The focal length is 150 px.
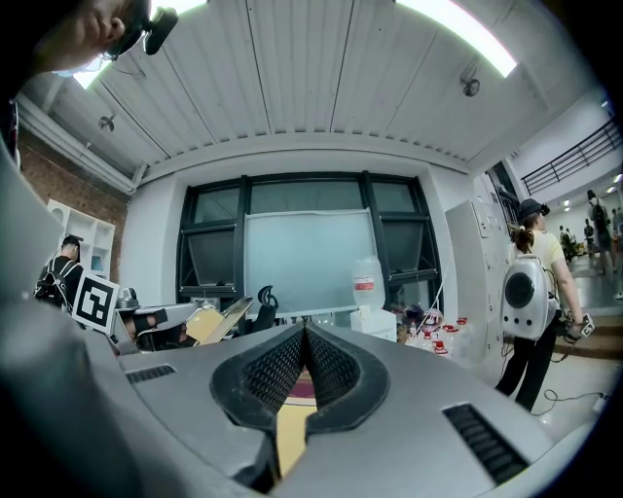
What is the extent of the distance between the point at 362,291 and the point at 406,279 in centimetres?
92.6

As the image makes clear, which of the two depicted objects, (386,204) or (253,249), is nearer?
(253,249)

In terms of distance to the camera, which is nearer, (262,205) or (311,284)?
(311,284)

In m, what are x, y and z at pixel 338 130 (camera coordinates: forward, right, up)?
(1.498, 0.356, 1.468)

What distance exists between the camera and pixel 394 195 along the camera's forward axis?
2023 millimetres

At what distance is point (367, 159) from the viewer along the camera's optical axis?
1630 mm

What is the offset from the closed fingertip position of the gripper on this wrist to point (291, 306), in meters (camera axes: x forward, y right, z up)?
(1.520, -0.194, -0.592)

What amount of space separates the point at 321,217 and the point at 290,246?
0.530m

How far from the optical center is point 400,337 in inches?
51.68

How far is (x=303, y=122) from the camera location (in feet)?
4.479

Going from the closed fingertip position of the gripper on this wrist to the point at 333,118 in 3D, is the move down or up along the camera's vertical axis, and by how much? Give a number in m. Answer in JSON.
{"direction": "up", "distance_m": 1.545}

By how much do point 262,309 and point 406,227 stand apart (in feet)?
6.750

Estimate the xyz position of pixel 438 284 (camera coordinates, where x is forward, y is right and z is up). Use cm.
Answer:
(160.7, 175.9, -46.0)

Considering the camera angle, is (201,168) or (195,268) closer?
(201,168)

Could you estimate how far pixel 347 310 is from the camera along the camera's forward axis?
5.449 feet

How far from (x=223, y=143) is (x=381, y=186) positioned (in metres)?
2.281

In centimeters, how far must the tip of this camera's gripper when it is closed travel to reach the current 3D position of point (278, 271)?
162.0

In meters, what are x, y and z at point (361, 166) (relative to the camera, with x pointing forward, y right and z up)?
(1.777, 0.709, 1.135)

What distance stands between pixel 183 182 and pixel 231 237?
3.841 ft

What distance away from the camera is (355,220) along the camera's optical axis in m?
1.821

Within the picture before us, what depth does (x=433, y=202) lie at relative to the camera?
165.4 centimetres

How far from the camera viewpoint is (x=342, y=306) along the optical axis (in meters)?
1.646

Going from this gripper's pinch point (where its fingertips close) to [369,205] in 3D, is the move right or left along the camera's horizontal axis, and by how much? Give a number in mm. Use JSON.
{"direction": "right", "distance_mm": 790}

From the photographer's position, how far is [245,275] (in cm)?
162.1

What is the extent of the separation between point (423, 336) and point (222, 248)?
99.27 inches
